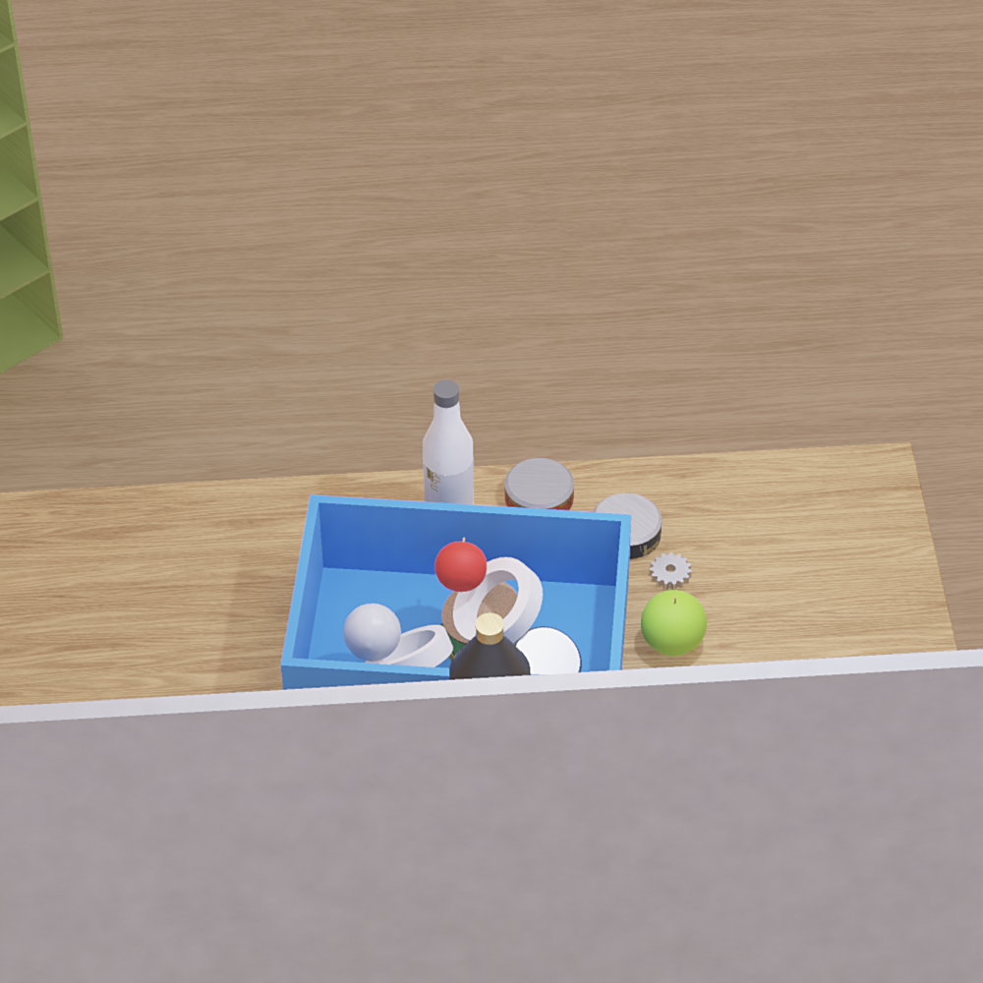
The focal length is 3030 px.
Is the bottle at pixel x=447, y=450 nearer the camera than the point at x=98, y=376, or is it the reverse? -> bottle at pixel x=447, y=450
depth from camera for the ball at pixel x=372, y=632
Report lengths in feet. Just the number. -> 11.4
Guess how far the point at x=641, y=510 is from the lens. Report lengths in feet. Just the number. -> 12.1
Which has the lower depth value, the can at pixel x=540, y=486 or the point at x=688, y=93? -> can at pixel x=540, y=486
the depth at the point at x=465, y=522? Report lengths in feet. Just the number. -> 11.7
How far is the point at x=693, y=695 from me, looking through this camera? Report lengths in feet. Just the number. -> 9.4
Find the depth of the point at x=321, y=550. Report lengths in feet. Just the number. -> 11.9
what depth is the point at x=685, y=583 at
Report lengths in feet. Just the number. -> 12.0
